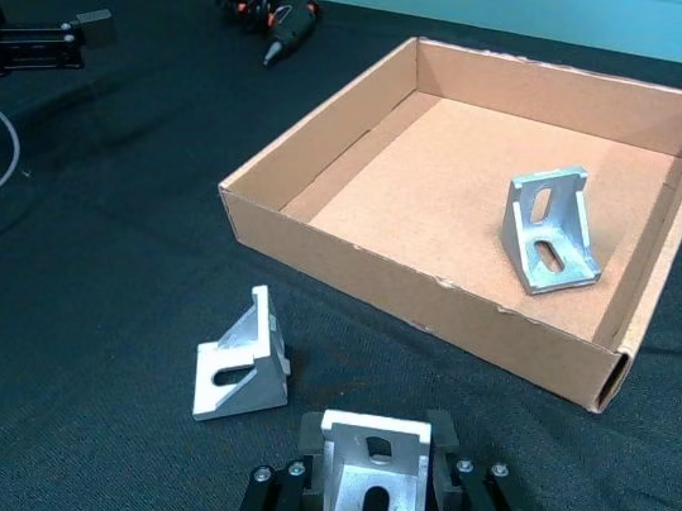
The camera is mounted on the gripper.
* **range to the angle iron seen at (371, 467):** 160 mm.
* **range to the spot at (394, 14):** 505 mm.
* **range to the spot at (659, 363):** 211 mm.
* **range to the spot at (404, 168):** 317 mm.
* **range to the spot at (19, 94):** 443 mm.
